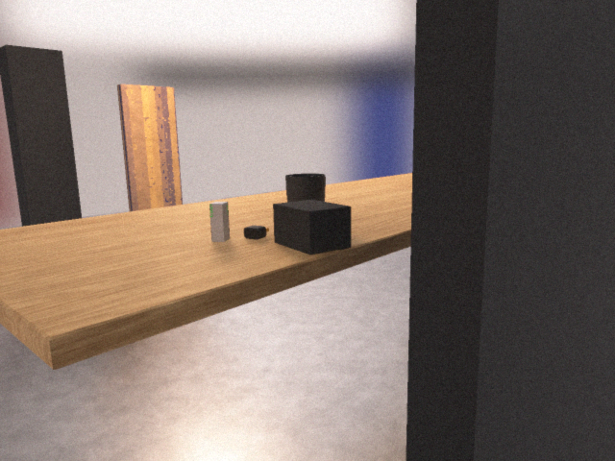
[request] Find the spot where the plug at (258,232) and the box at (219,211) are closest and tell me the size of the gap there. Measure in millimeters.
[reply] 22 mm
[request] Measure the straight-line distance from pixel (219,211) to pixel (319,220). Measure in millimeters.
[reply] 173 mm
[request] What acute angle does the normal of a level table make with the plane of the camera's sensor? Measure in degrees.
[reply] 11°
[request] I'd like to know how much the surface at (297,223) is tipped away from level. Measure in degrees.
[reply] 90°
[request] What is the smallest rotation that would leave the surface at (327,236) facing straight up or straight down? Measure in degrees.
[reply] 90°
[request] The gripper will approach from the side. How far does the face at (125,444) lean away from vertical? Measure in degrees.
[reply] 90°
